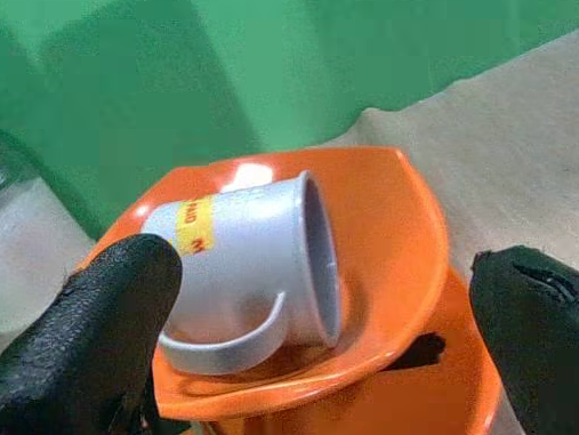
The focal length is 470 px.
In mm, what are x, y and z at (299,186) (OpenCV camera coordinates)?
(5, -14, 207)

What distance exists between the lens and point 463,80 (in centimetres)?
40.1

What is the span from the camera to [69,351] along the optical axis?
0.06 meters

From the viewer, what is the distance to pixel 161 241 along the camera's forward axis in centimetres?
9.6

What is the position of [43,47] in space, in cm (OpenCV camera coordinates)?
(-18.1, -12.6, 34.1)

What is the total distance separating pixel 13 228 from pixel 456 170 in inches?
12.77

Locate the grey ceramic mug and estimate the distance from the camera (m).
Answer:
(249, 259), 0.197 m

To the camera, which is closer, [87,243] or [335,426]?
[335,426]

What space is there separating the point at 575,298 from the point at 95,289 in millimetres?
75

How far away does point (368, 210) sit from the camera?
25.3 centimetres

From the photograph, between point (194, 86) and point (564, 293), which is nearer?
point (564, 293)

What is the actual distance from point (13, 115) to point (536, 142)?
1.284 ft

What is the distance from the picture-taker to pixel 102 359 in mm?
67

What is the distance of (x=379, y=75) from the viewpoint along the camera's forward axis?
15.31 inches

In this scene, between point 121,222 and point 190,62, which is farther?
point 190,62

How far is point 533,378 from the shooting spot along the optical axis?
0.08 m

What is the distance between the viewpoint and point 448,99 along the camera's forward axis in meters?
0.40

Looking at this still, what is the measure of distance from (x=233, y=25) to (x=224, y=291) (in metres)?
0.24
